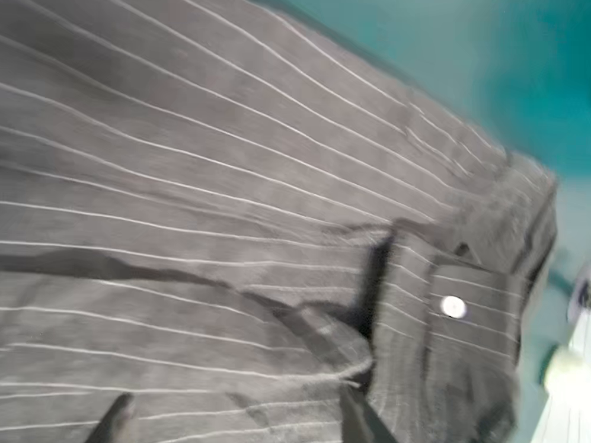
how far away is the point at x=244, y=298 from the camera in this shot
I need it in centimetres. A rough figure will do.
20
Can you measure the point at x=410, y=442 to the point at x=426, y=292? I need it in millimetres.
91
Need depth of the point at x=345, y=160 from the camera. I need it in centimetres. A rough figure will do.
21
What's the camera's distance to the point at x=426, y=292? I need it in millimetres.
285
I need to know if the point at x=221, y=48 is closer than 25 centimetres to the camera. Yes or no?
Yes.
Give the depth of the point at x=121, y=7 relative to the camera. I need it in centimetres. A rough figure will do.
12
